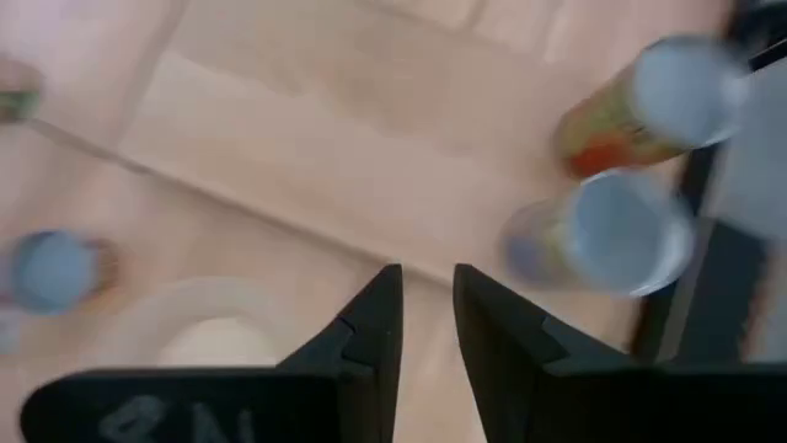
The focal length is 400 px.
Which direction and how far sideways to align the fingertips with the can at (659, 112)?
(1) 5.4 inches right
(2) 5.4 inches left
(1) 5.4 inches right
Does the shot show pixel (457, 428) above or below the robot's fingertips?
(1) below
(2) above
(1) below
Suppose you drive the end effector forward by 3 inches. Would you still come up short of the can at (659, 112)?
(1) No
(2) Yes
(2) Yes
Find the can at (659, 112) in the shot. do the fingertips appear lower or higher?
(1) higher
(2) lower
(2) lower
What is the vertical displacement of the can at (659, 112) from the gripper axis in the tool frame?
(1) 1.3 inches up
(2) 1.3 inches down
(1) 1.3 inches up
